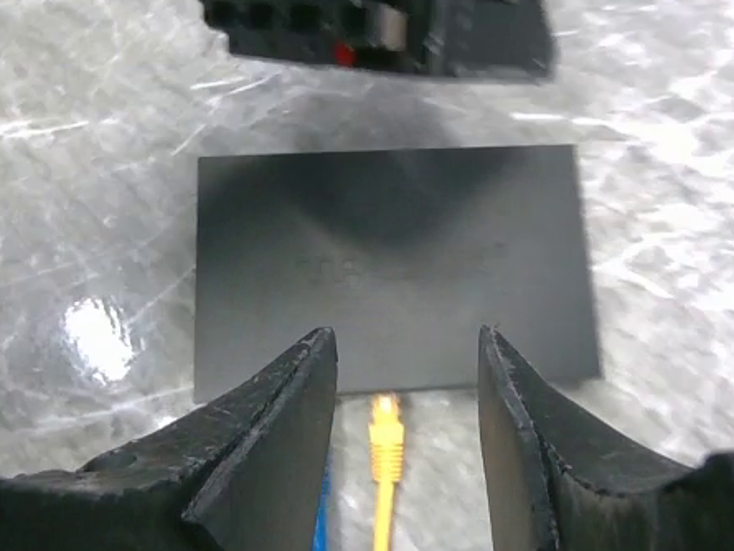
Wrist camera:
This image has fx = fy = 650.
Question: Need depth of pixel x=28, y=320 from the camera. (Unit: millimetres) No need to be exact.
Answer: 284 mm

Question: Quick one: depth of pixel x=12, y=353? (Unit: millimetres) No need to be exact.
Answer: 281 mm

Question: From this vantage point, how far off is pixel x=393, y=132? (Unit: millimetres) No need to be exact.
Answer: 299 mm

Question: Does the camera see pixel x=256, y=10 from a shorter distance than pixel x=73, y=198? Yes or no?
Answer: yes

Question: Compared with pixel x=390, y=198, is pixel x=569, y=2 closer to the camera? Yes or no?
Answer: no

